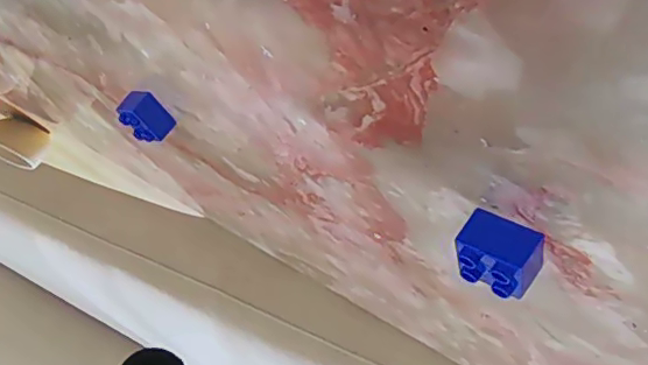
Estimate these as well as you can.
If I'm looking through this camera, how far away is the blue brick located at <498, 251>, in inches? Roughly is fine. about 12 in
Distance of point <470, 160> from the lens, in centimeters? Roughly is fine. about 28 cm
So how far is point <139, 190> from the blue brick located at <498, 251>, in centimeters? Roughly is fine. about 41 cm
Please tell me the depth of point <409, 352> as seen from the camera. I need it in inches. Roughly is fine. about 20 in
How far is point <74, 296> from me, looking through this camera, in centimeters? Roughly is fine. about 59 cm
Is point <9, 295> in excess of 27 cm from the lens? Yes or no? yes
